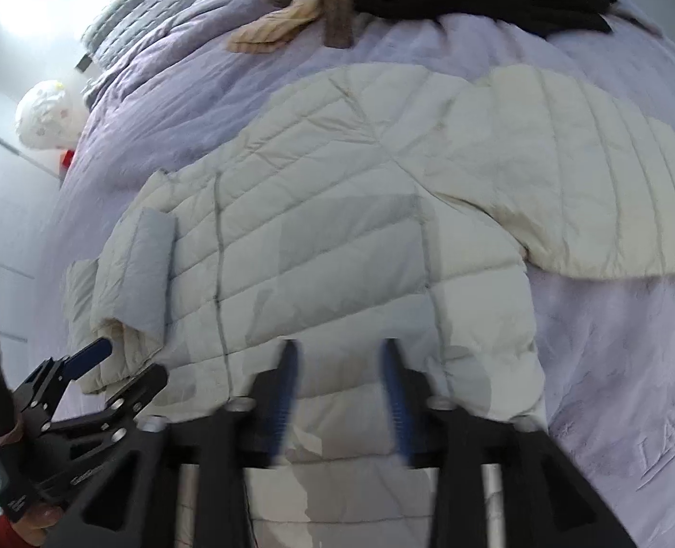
The camera sees the point at [498, 307] at a depth of 133 mm.
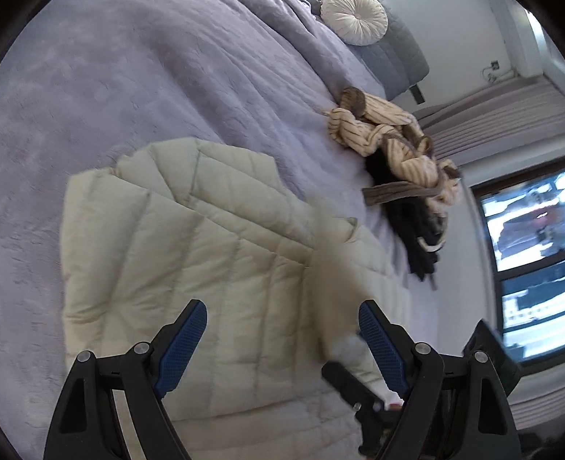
The camera sees the point at [307, 383] at a depth of 188 mm.
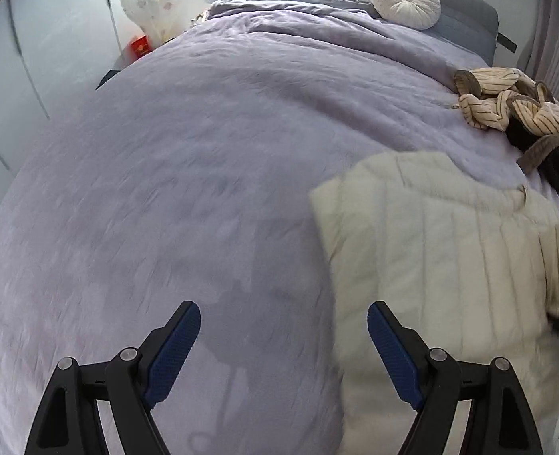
The camera sees the point at [363, 185] at a depth of 224 mm.
